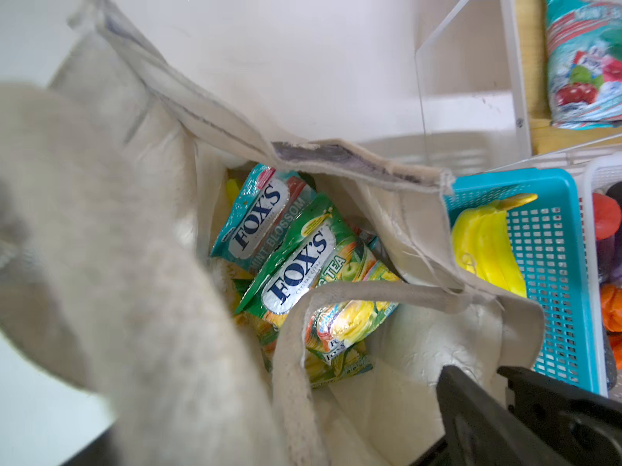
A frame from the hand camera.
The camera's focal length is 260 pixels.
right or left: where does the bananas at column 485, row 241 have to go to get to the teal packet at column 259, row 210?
left

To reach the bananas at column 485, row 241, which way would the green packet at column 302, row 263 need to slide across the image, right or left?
right

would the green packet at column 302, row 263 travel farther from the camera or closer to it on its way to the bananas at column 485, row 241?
farther

